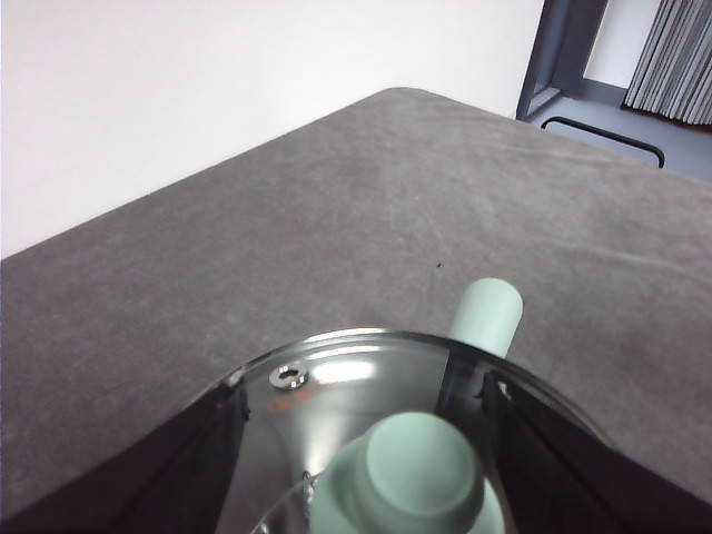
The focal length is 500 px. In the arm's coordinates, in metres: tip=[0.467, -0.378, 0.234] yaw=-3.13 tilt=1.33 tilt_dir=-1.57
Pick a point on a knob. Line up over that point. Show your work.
Knob: at (406, 478)
Spot straight below the gripper: (367, 421)
Error right in the image ≈ 0.008 m
Error up in the image ≈ -0.019 m
Image right, in the arm's axes = (cos(yaw), sin(yaw)) = (cos(-3.13), sin(-3.13)) = (-1.000, -0.012)
Image up, in the arm's axes = (-sin(yaw), cos(yaw)) = (0.012, -1.000)
Move = error right * image right + error up * image up = 0.008 * (-1.000, -0.012) + (-0.019) * (0.012, -1.000) = (-0.008, 0.019) m
New position = tip + move = (0.467, -0.378) + (-0.008, 0.019) = (0.459, -0.359) m
Distance to move = sqrt((-0.008)^2 + 0.019^2) = 0.021 m
Lined up already (within 0.02 m)? 0.021 >= 0.02, so no
